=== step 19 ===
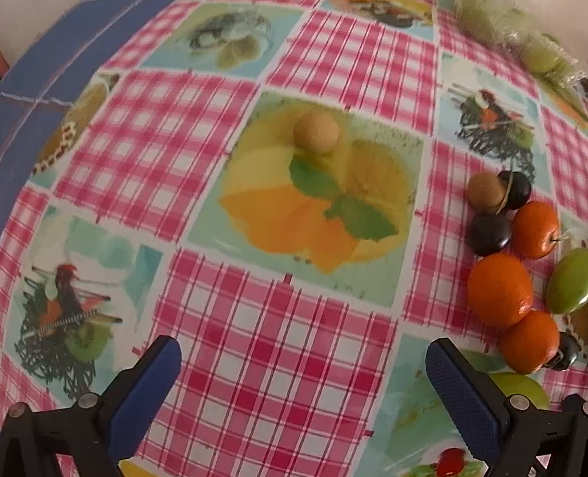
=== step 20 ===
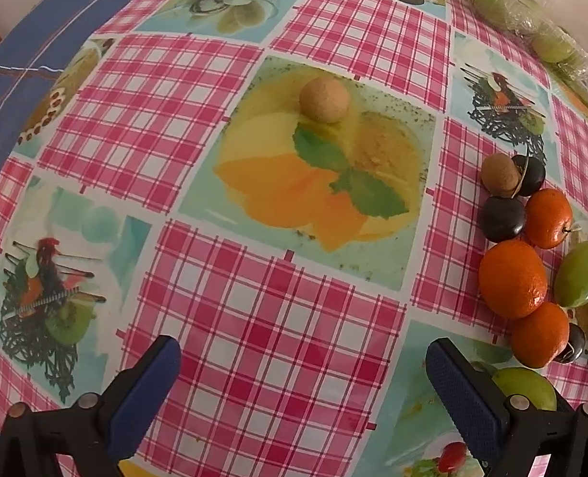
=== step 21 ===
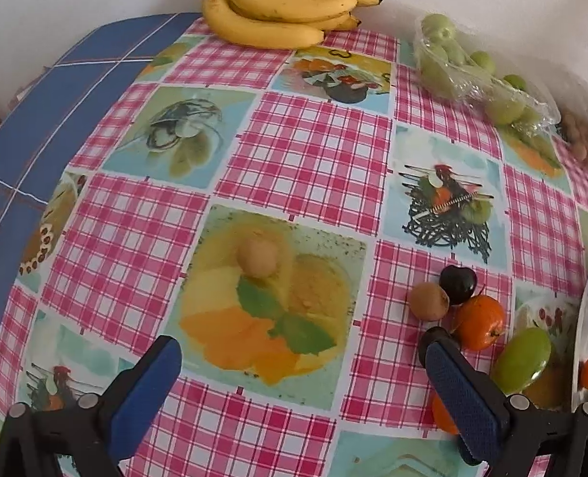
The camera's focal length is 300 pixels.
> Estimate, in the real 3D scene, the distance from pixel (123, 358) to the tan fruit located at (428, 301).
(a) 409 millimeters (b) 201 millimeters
b
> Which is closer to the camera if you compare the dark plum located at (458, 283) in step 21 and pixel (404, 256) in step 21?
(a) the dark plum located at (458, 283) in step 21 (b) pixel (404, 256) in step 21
a
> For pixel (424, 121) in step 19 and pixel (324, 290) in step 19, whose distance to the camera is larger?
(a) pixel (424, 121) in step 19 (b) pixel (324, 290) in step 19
a
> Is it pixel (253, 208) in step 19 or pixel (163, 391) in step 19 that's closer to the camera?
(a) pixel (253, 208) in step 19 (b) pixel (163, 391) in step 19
b
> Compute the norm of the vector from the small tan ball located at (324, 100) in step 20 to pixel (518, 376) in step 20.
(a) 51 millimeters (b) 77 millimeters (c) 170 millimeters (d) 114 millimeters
c
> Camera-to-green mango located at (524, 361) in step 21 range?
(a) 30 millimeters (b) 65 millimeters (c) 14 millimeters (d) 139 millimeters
d
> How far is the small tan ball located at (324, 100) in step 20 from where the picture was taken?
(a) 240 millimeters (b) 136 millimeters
b
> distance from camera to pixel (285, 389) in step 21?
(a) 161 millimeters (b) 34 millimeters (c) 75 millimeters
a
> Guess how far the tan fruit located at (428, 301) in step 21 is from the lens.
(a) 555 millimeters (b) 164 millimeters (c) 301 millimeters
b
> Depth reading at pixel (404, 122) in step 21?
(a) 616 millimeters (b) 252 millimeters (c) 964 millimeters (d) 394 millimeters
b
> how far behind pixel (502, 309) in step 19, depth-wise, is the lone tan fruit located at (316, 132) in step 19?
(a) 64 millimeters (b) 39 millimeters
b
